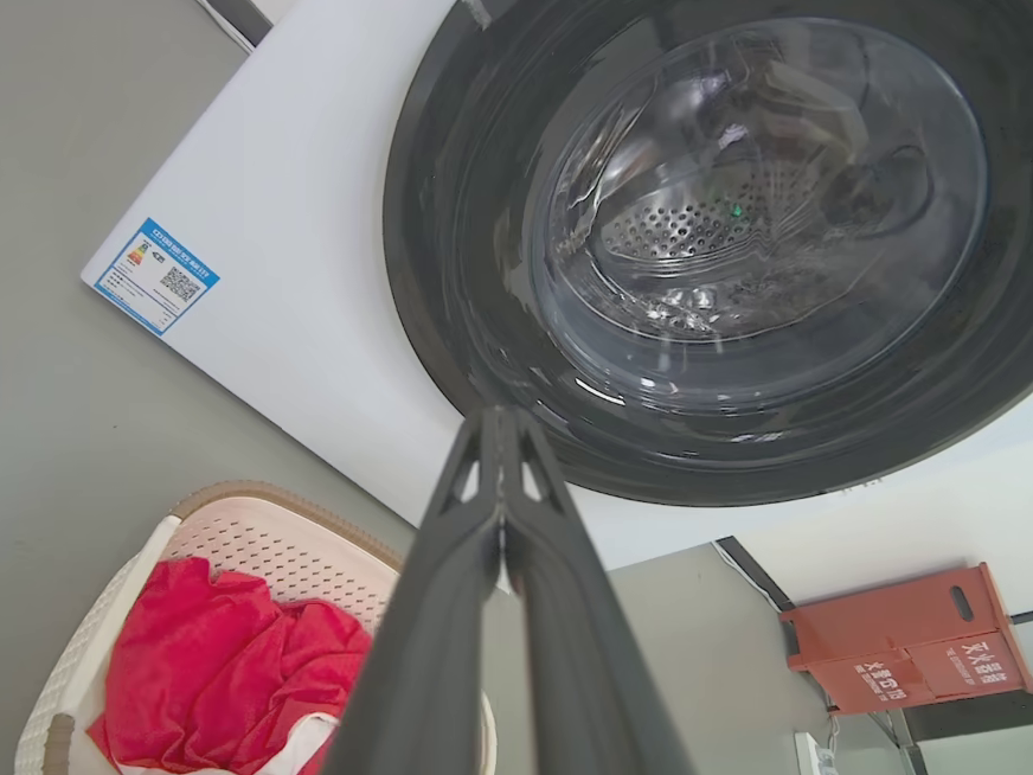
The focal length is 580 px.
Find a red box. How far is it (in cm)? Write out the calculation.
Position in the image: (906, 645)
Edge pixels: (809, 672), (1009, 627)
Size in the image = √((1009 - 809)² + (672 - 627)²) = 205 px
True size ≈ 43.1 cm
Distance from the camera = focal length · true size / size in the image = 580 · 43.1 / 205 = 121.9 cm
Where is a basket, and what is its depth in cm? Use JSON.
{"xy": [243, 524], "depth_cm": 44.7}
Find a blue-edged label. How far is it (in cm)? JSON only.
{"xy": [154, 281], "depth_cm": 50.1}
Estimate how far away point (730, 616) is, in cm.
123.4
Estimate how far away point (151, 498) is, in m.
0.498
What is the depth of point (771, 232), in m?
0.439
